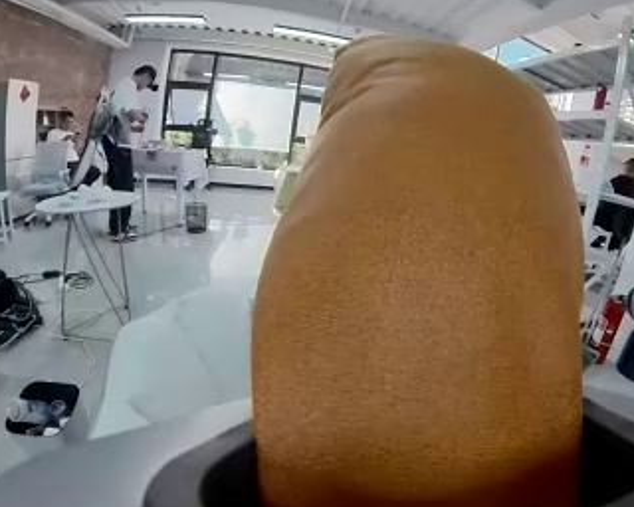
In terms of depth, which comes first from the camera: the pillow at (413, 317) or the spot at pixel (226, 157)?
pillow at (413, 317)
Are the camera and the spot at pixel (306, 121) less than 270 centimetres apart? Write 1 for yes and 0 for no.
0
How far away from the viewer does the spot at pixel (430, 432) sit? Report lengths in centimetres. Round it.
7
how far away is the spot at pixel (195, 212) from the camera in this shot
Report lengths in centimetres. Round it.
343
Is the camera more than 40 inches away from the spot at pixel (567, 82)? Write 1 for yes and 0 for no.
1
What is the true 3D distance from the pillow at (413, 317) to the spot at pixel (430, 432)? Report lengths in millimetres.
34
